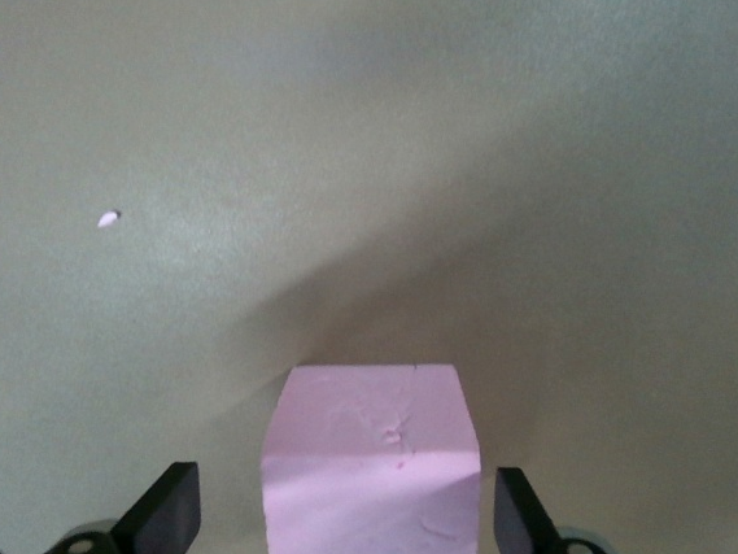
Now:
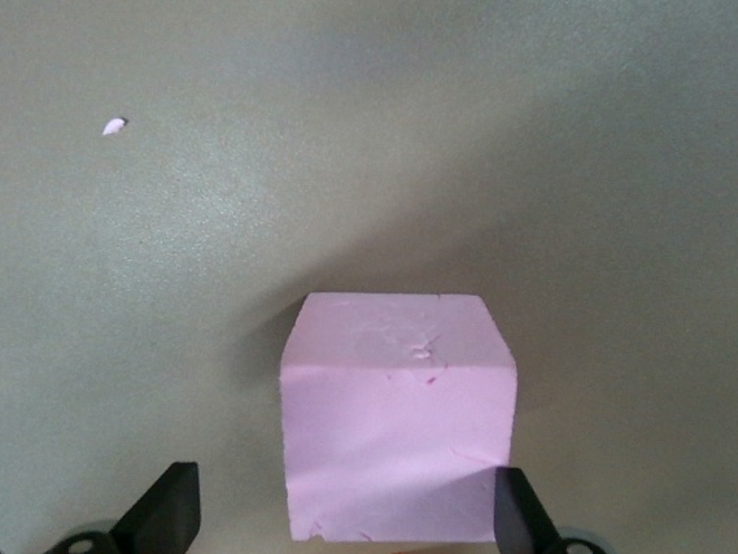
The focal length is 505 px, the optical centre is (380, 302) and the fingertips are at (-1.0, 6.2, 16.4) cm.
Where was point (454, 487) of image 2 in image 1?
out of view
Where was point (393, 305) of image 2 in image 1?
[371, 380]
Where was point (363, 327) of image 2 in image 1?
[341, 407]
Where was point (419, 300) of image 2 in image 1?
[396, 373]
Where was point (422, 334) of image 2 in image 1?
[395, 413]
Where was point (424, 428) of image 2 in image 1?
[396, 508]
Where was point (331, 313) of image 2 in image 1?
[311, 391]
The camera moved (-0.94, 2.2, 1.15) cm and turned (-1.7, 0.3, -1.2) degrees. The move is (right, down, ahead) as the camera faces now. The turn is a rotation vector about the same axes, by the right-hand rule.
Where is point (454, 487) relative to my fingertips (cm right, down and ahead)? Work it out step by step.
Match in image 1: out of view, so can't triangulate
Estimated depth: about 14.5 cm
Right of the camera = (x - centre x) * depth / focal length = (454 - 380) * 14.5 / 505 = 2.1 cm
Down from the camera = (y - centre y) * depth / focal length = (487 - 302) * 14.5 / 505 = 5.3 cm
Offset = (right, down, depth) - fingertips = (2.1, 5.3, 14.5) - (-1.0, 6.2, 16.4) = (3.1, -0.9, -1.9) cm
Is that point where the fingertips would close? maybe
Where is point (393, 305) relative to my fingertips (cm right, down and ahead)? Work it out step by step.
Match in image 1: (371, 380)
Lens distortion: small
With the camera's turn undone = (371, 380) rotated by (1.7, -0.3, 1.2) degrees = (367, 365)
Shift in y = 365 - 305 = 60 px
Pixels from centre = 365 - 302 = 63 px
Depth = (focal length * move down - pixels from centre * move ahead) / shift = (505 * 2.2 - 63 * 1.15) / 60 = (1111 - 72.45) / 60 = 1038.55 / 60 = 17.3 cm
Right of the camera = (x - centre x) * depth / focal length = (393 - 380) * 17.3 / 505 = 0.4 cm
Down from the camera = (y - centre y) * depth / focal length = (305 - 302) * 17.3 / 505 = 0.1 cm
Offset = (right, down, depth) - fingertips = (0.4, 0.1, 17.3) - (-1.0, 6.2, 16.4) = (1.4, -6.1, 0.9) cm
Is that point where the fingertips would close? no
